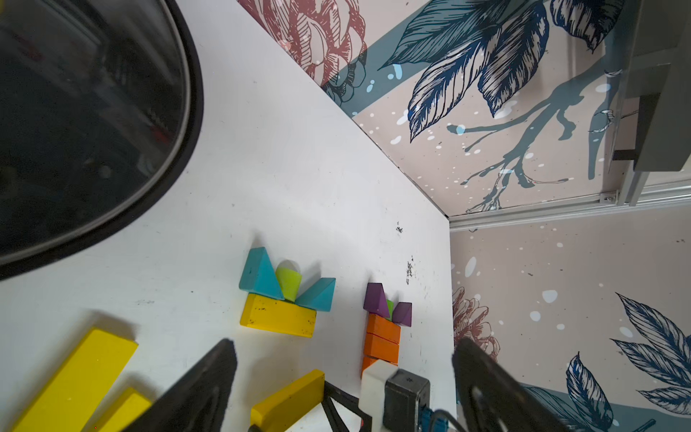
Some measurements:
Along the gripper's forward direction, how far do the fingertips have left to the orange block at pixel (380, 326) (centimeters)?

22.1

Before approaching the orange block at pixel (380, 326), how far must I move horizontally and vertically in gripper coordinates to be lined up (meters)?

0.061 right, 0.259 down

